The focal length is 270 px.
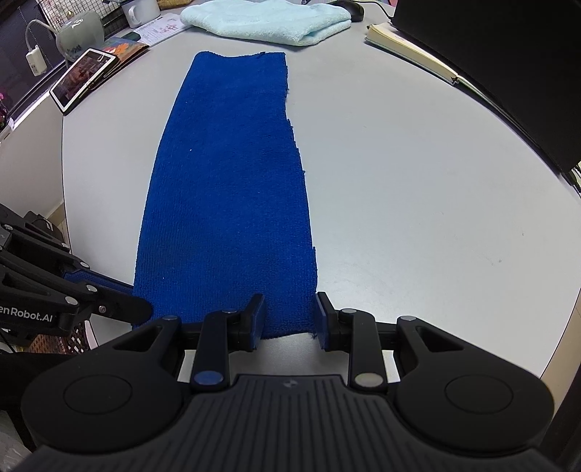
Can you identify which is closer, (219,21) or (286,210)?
(286,210)

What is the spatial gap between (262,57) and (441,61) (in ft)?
0.78

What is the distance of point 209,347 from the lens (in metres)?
0.07

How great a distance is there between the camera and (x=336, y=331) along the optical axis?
97 mm

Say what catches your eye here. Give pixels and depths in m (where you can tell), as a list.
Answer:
- grey teapot [80, 32]
- tablet [85, 78]: 0.326 m
- grey table [417, 189]: 0.203 m
- folded pale-green towel [268, 18]: 0.334 m
- white mug [139, 11]
- open notebook [406, 50]: 0.278 m

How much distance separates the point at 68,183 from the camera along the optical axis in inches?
9.46

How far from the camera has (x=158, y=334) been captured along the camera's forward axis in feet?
0.26

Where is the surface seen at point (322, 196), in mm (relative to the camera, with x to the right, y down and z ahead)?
(27, -30, 205)

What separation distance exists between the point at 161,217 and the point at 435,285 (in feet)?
0.69

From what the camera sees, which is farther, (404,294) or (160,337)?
(404,294)

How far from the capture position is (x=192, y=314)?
168mm

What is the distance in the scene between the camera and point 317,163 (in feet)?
0.72

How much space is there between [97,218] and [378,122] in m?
0.29

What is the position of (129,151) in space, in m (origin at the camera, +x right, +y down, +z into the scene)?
(-0.169, -0.091, 0.246)

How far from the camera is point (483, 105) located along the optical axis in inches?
9.85

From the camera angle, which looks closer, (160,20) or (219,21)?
(219,21)

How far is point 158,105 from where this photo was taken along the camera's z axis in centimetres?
27.6

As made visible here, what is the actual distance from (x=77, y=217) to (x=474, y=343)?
36.8 cm
